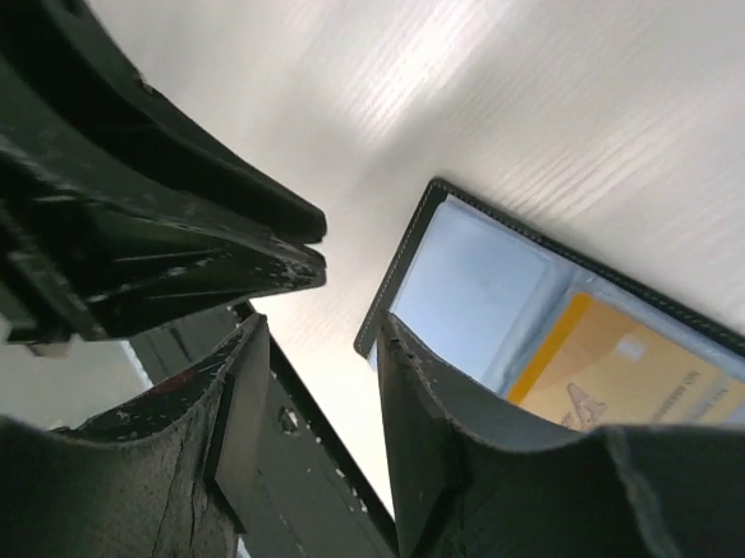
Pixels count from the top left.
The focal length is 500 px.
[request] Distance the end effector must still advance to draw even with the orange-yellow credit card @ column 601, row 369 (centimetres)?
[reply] Around 1.2 centimetres forward.
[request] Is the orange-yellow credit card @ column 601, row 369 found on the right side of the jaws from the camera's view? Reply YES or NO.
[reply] YES
